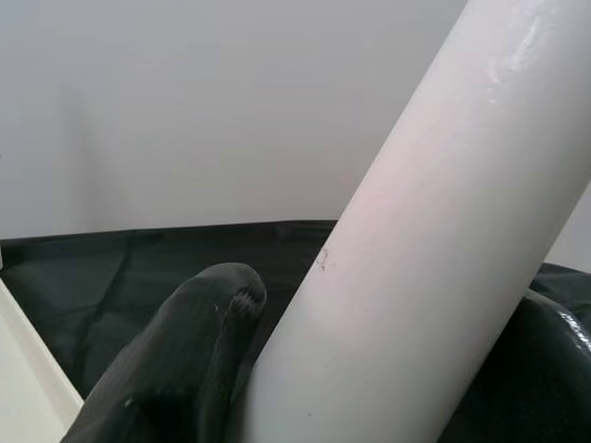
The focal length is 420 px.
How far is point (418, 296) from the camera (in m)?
0.062
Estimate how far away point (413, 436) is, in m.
0.065
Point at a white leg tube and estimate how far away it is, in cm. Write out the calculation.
Position in the image: (429, 259)
Endpoints: (351, 202), (518, 301)
Apparent size = sqrt((518 - 351)^2 + (301 - 202)^2) = 194 px
Physical size ≈ 3.1 cm
Depth = focal length * physical size / apparent size = 420 * 3.1 / 194 = 6.7 cm
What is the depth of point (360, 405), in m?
0.063
